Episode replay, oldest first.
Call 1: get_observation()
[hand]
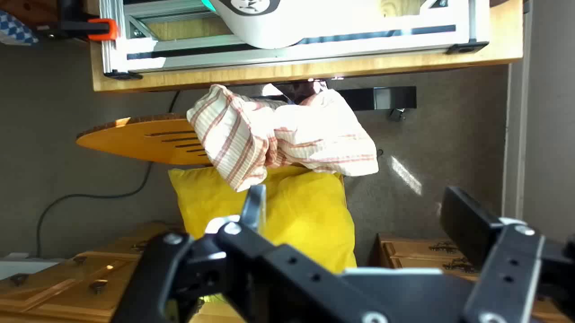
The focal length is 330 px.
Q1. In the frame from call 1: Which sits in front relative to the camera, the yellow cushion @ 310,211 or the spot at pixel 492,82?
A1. The yellow cushion @ 310,211

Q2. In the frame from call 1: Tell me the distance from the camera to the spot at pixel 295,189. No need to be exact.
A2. 28 inches

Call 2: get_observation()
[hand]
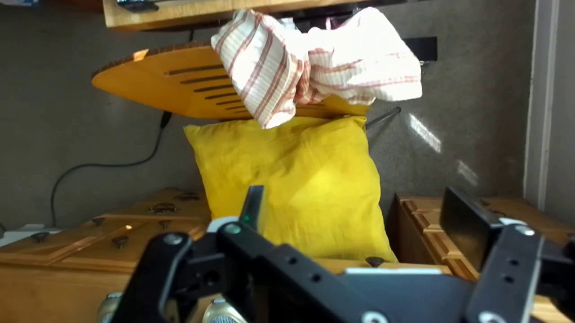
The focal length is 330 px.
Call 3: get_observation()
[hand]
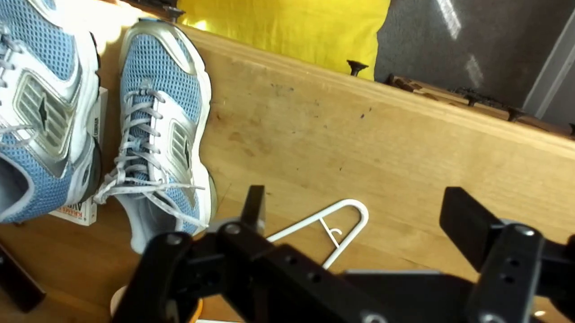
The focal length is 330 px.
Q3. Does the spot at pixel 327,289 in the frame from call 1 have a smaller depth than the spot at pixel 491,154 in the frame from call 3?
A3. Yes

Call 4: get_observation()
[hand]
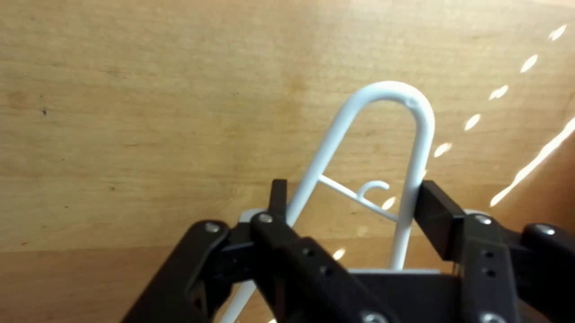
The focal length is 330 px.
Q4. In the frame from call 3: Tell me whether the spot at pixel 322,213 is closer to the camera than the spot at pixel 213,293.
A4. No

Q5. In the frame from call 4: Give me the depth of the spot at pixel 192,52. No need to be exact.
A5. 7 inches

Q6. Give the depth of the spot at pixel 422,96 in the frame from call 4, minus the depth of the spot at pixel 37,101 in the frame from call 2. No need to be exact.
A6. -48 inches

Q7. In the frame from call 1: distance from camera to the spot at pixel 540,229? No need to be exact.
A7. 36 inches

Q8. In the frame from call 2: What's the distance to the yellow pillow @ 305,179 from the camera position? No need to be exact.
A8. 26 inches

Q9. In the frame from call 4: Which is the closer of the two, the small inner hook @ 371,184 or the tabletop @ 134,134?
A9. The tabletop

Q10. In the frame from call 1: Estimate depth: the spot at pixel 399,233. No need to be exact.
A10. 46 inches

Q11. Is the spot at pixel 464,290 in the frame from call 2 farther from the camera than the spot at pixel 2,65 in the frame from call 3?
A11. No

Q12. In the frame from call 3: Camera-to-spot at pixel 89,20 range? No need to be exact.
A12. 14 inches

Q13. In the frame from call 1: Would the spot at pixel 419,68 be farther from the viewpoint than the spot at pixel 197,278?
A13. Yes

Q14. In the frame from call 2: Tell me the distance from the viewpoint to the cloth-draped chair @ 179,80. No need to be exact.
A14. 20 inches

